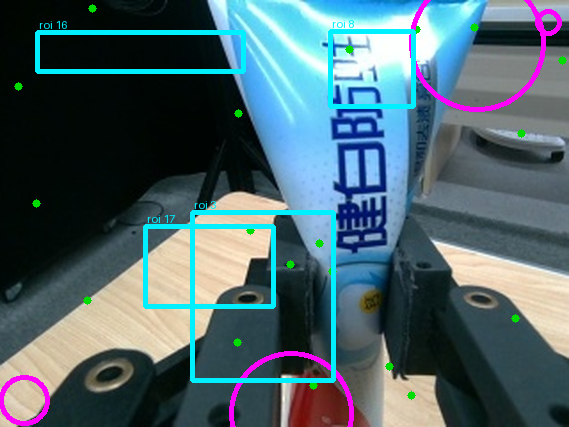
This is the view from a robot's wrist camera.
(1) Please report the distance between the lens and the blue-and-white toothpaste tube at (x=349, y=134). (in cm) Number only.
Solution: 7.2
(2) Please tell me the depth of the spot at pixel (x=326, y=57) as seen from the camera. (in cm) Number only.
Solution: 7.1
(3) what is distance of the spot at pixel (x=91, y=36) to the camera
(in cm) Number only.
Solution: 124.3
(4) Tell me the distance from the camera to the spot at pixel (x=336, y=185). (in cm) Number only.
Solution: 7.5
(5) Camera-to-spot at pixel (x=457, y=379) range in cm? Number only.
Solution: 6.6
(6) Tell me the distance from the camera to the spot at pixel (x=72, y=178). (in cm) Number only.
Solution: 136.7
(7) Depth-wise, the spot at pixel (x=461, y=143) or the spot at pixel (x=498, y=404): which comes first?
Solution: spot at pixel (x=498, y=404)
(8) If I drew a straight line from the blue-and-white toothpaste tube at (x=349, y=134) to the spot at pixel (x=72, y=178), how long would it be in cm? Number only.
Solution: 149.5
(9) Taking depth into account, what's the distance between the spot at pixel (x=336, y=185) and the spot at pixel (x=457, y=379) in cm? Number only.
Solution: 4.1
